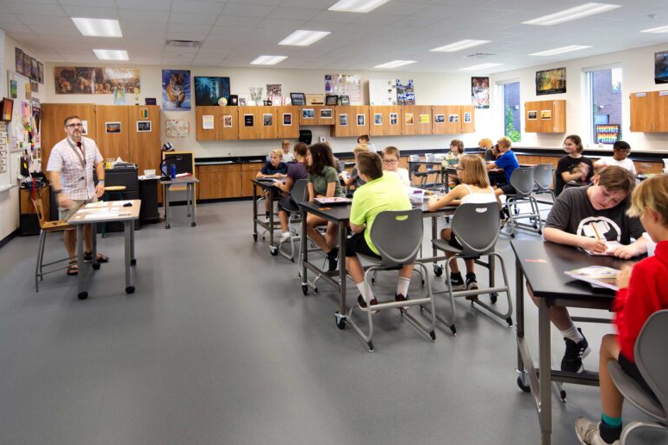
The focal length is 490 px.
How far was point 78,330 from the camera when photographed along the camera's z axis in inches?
145

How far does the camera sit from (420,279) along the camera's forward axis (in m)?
4.77

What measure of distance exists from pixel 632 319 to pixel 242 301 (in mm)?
3192

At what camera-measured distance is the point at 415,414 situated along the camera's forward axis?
253 cm

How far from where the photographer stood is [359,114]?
38.8 feet

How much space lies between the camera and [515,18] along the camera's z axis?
6738 mm

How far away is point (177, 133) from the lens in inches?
420

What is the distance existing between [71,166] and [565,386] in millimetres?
4710

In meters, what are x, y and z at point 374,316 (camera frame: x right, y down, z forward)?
(0.32, 0.73, 3.92)

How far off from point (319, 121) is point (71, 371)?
30.2ft

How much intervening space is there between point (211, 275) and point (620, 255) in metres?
3.82

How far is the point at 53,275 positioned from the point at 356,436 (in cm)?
410

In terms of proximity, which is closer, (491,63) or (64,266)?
(64,266)

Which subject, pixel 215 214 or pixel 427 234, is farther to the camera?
pixel 215 214

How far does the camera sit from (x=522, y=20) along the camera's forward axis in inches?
270

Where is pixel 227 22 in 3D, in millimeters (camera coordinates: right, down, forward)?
(-1458, -2750, 6661)

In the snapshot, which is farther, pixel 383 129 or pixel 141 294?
pixel 383 129

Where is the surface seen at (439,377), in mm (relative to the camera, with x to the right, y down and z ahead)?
(607, 893, 2903)

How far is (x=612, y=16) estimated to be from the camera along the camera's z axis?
6703mm

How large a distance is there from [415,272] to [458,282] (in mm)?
574

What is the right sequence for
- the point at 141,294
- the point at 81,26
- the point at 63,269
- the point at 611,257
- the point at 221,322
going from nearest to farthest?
the point at 611,257, the point at 221,322, the point at 141,294, the point at 63,269, the point at 81,26

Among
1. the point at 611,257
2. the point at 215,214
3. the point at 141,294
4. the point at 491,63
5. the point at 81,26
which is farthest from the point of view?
the point at 491,63

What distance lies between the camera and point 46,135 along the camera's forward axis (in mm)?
9074
